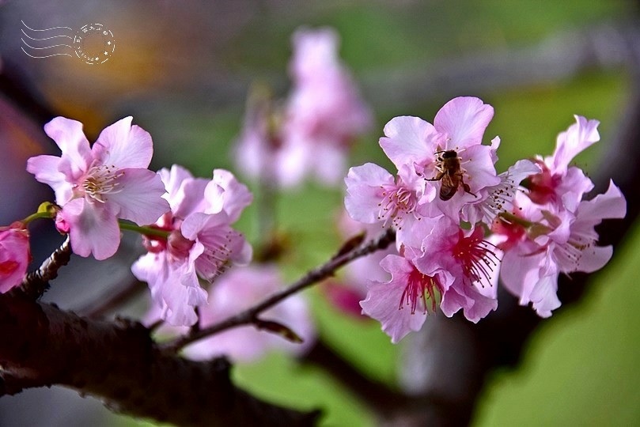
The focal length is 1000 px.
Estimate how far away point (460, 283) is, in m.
0.247
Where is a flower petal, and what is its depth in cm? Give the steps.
Pixel: (91, 228)
Opposite edges: (69, 202), (112, 255)
Span in pixels = √((112 − 69)² + (255 − 202)²) = 68 px
Physical span ≈ 1.7 cm
Distance from the camera = focal length × physical span / span in pixels = 1000 × 1.7 / 68 = 25.0 cm
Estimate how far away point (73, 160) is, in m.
0.246
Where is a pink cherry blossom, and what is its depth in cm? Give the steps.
Pixel: (193, 241)
Opposite edges: (164, 319), (218, 170)
Span in pixels = √((218 − 164)² + (319 − 170)²) = 158 px
Physical span ≈ 4.2 cm
Distance from the camera = focal length × physical span / span in pixels = 1000 × 4.2 / 158 = 26.6 cm
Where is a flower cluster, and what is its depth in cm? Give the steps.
Pixel: (466, 213)
Opposite edges: (354, 218), (625, 206)
Span in pixels = √((625 − 354)² + (218 − 206)²) = 271 px
Physical span ≈ 6.8 cm
Distance from the camera = focal length × physical span / span in pixels = 1000 × 6.8 / 271 = 25.1 cm
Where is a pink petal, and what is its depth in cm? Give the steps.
Pixel: (391, 310)
Opposite edges: (368, 285), (411, 330)
Span in pixels = √((411 − 368)² + (330 − 285)²) = 62 px
Physical span ≈ 1.6 cm
Distance from the camera = focal length × physical span / span in pixels = 1000 × 1.6 / 62 = 25.8 cm
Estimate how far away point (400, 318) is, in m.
0.254
